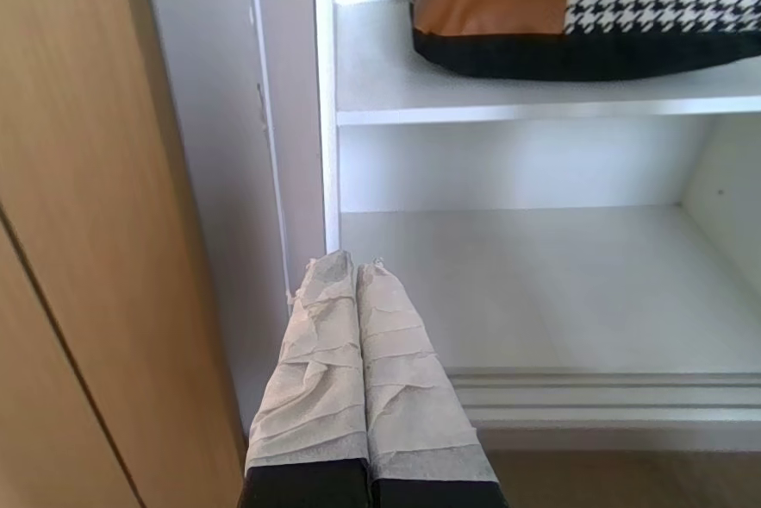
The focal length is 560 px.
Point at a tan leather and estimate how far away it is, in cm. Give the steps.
Position in the image: (461, 7)
Endpoints: (414, 8), (565, 8)
Span in pixels = 565 - 414 = 151 px
Physical span ≈ 16.7 cm
Distance from the camera = focal length × physical span / span in pixels = 560 × 16.7 / 151 = 61.9 cm
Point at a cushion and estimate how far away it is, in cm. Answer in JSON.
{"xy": [557, 30], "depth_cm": 61.1}
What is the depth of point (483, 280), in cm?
106.3
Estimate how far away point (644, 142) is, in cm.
111.8
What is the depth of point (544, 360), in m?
0.925
